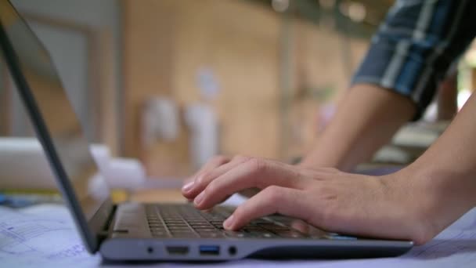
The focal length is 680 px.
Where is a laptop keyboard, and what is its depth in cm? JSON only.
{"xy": [208, 224], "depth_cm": 49.2}
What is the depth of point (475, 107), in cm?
51.2
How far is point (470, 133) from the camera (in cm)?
50.1
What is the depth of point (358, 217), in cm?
46.5
